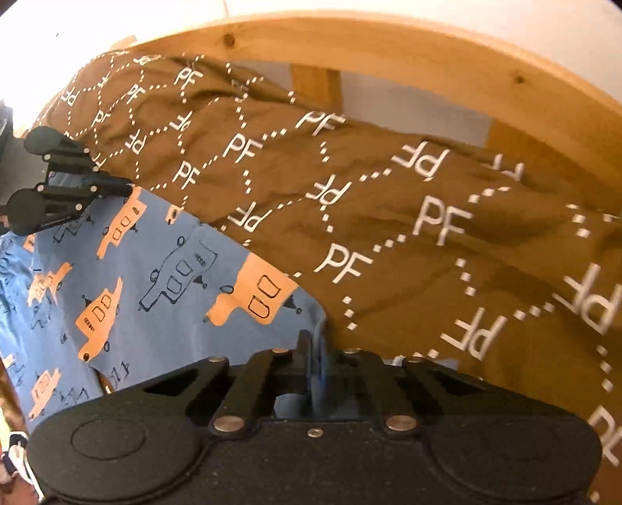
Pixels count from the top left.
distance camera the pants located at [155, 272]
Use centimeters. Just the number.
23.0
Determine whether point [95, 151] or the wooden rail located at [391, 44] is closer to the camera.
wooden rail located at [391, 44]
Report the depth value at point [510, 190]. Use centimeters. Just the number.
13.1
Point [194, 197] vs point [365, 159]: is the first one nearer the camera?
Nope
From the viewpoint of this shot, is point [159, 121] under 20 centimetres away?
Nope
